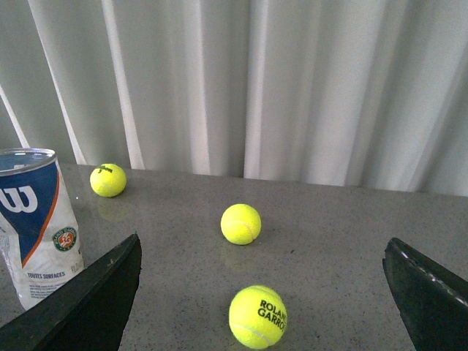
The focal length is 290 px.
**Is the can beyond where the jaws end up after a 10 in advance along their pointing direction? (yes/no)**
no

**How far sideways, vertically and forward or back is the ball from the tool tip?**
right 0.7 in, down 8.1 in and forward 4.6 in

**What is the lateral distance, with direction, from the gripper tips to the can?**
left 8.1 in

